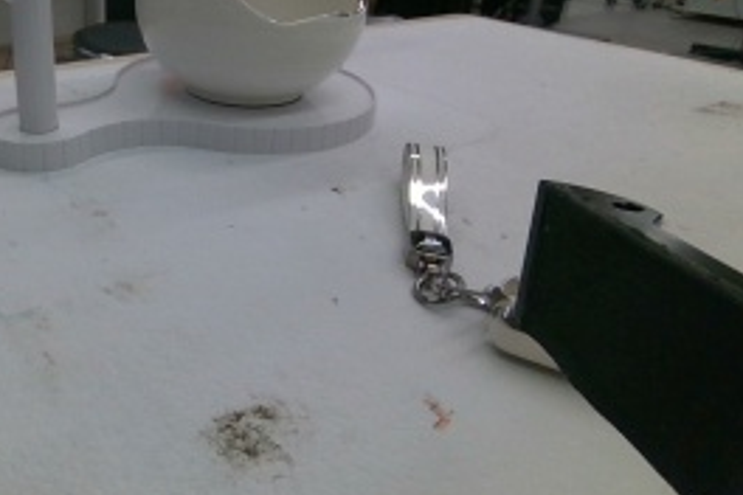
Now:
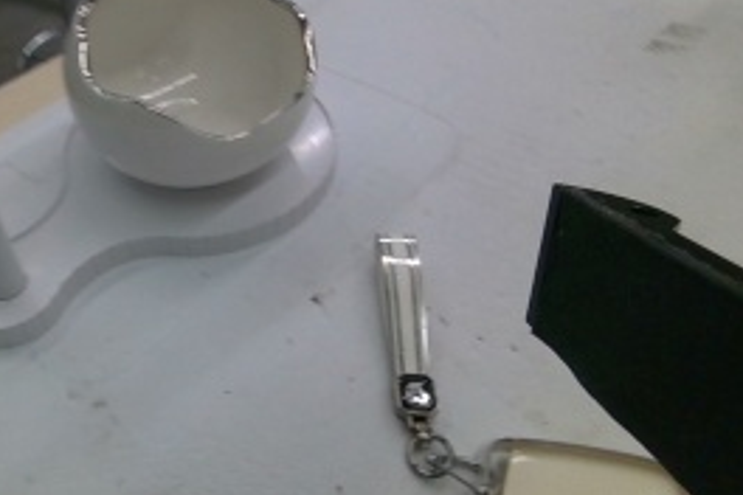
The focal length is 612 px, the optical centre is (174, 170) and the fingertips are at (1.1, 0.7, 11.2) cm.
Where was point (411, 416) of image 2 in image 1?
[423, 260]
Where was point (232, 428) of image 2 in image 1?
[231, 248]
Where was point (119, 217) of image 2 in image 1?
[158, 109]
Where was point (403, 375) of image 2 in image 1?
[418, 232]
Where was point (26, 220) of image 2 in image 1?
[71, 97]
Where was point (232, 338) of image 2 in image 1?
[246, 198]
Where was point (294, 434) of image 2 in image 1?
[294, 260]
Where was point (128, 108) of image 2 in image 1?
out of view
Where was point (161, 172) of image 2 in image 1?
[208, 63]
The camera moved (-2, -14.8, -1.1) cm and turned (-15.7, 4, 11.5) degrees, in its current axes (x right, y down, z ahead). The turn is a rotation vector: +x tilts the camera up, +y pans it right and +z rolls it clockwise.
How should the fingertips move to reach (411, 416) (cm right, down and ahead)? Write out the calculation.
Same point in image 1: (423, 260)
Lens distortion: small
Without the rotation = (423, 260) rotated by (15.7, -4, -11.5) degrees = (372, 46)
Parallax in y = 46 − 416 = -370 px
Pixels from centre = 46 − 170 = -124 px
Depth = (focal length × move down − pixels from centre × move ahead) / parallax = (612 × (-14.8) − (-124) × (-1.1)) / (-370) = (-9057.6 − 136.4) / (-370) = -9194 / (-370) = 24.8 cm
Right of the camera = (x − centre x) × depth / focal length = (411 − 174) × 24.8 / 612 = 9.6 cm
Down from the camera = (y − centre y) × depth / focal length = (416 − 170) × 24.8 / 612 = 10.0 cm
Offset = (right, down, depth) − fingertips = (9.6, 10.0, 24.8) − (1.1, 0.7, 11.2) = (8.5, 9.3, 13.6) cm
Between the fingers? no
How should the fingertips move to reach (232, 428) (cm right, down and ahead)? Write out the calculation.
Same point in image 1: (231, 248)
Lens distortion: small
Without the rotation = (231, 248) rotated by (15.7, -4, -11.5) degrees = (186, 72)
Parallax in y = 72 − 428 = -356 px
Pixels from centre = 72 − 170 = -98 px
Depth = (focal length × move down − pixels from centre × move ahead) / parallax = (612 × (-14.8) − (-98) × (-1.1)) / (-356) = (-9057.6 − 107.8) / (-356) = -9165.4 / (-356) = 25.7 cm
Right of the camera = (x − centre x) × depth / focal length = (232 − 174) × 25.7 / 612 = 2.4 cm
Down from the camera = (y − centre y) × depth / focal length = (428 − 170) × 25.7 / 612 = 10.8 cm
Offset = (right, down, depth) − fingertips = (2.4, 10.8, 25.7) − (1.1, 0.7, 11.2) = (1.3, 10.1, 14.5) cm
Between the fingers? no
